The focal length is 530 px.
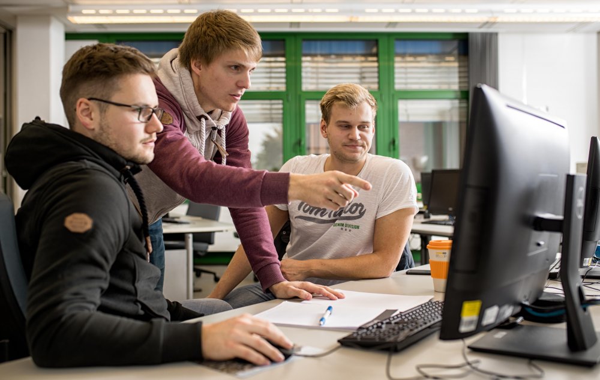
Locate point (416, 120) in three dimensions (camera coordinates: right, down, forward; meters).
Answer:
(1.49, -0.89, 6.77)

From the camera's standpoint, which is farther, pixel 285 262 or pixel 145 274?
pixel 285 262

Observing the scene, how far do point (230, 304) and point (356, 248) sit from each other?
1.65 feet

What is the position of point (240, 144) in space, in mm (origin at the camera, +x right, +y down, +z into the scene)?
(-205, -157, 1806)

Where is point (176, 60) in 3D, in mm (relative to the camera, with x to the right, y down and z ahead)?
(-364, -383, 1553)

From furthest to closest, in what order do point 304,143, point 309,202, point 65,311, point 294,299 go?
1. point 304,143
2. point 294,299
3. point 309,202
4. point 65,311

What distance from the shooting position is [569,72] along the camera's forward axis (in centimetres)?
669

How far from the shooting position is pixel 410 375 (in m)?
0.80

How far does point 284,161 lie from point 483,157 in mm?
5926

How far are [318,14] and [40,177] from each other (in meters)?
5.14

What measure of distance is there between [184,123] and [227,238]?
16.3 ft

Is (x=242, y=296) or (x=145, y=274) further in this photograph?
(x=242, y=296)

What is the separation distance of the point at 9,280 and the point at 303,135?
580cm

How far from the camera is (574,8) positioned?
5613mm

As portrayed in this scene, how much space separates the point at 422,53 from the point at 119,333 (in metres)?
6.52

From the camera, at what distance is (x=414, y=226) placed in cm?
421

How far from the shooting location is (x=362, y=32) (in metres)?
6.62

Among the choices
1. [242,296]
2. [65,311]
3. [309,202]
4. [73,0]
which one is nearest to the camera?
[65,311]

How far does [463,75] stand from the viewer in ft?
22.0

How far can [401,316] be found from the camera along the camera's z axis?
43.2 inches

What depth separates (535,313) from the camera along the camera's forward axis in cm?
106

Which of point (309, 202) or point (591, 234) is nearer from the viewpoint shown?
point (309, 202)

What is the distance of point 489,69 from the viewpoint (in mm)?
6570
